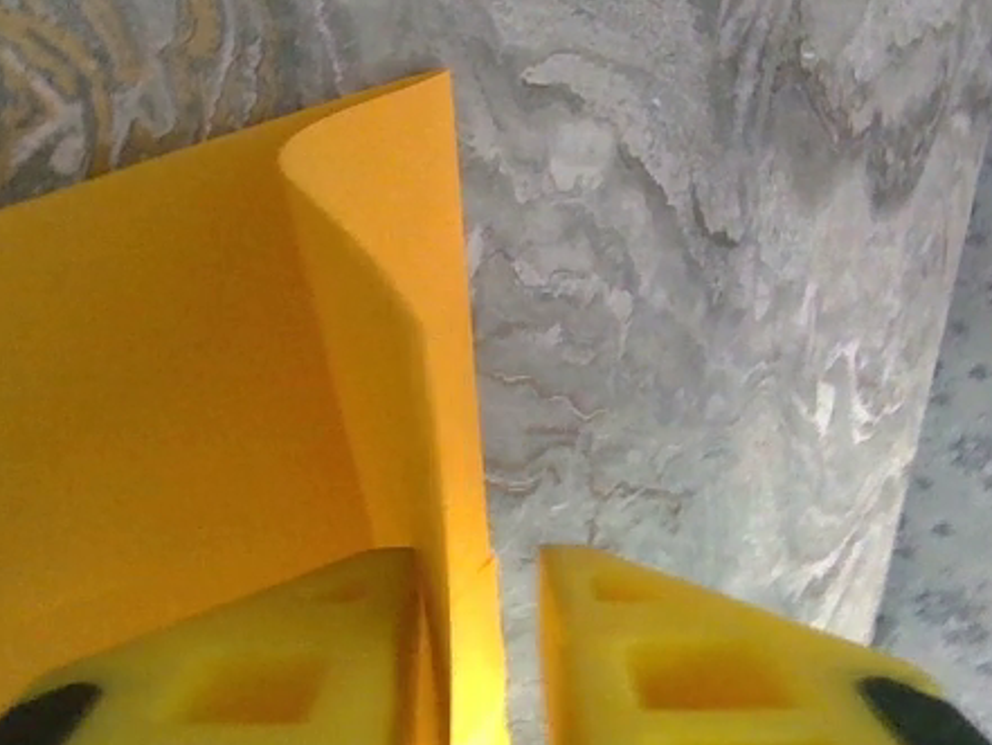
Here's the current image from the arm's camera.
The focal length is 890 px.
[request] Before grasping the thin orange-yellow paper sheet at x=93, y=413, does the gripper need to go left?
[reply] yes
